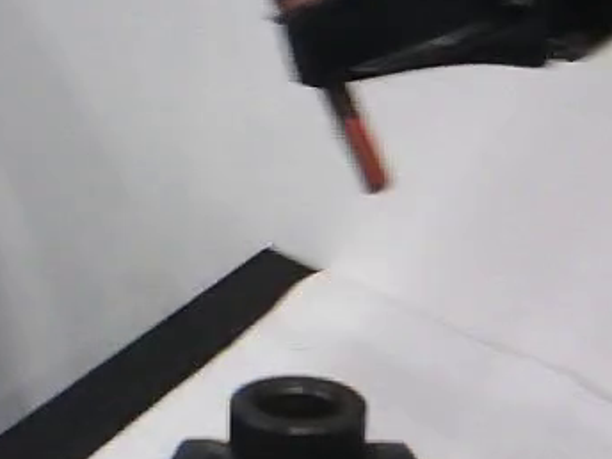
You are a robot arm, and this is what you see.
### how much deeper in the frame is point 605,406 than point 335,383
Report lengths in centimetres. Return JSON.
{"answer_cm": 69.9}

### What is the distance between the camera and the black sleeve near 296,450 (centimetres)? Return JSON.
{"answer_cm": 9.9}

### Do you think point 550,111 or point 330,330 is closer to the camera? Return JSON.
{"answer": "point 550,111"}

### Who's farther from the camera here, point 155,346 or point 18,248? Return JSON.
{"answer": "point 18,248"}

### Compute the depth of point 153,458 in camera coordinates. Report lengths in centimetres. Return JSON.
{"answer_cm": 68.5}

